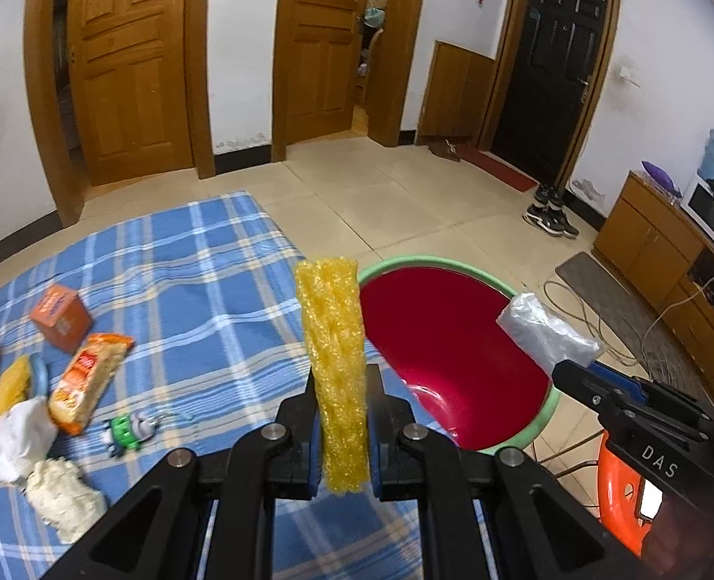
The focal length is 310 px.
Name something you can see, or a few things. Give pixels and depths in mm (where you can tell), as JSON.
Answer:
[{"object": "small green toy", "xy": [130, 428], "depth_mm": 154}, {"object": "snack packet", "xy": [86, 382]}, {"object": "yellow foam net", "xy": [334, 362]}, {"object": "orange box", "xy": [62, 316]}]

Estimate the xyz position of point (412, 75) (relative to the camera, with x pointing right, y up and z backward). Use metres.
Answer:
(0.401, 1.507, -1.797)

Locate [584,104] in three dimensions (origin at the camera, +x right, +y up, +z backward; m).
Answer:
(1.725, 1.401, -1.565)

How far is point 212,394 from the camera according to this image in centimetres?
20.2

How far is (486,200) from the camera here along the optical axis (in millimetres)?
1727

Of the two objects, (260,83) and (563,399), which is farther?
(260,83)

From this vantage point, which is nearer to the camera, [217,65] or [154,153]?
[217,65]

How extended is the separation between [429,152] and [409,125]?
0.844 ft

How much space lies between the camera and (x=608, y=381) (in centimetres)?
12.5

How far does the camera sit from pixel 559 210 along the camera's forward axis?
5.333ft

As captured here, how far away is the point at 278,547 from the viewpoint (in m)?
0.135

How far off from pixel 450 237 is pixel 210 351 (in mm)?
1308

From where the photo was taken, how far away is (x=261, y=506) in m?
0.051

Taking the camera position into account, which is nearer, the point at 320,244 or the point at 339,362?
the point at 339,362

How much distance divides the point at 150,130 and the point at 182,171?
0.353m

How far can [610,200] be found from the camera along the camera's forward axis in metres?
1.614

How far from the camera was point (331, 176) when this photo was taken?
1679mm

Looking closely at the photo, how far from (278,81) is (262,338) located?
1.699 meters
